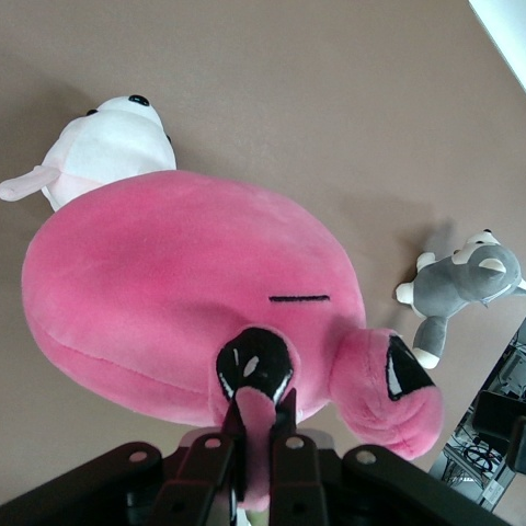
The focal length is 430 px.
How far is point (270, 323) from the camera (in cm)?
17.6
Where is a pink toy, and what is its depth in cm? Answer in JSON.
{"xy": [183, 290], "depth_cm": 17.4}
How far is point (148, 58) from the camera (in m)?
0.45
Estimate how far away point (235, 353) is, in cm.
14.9
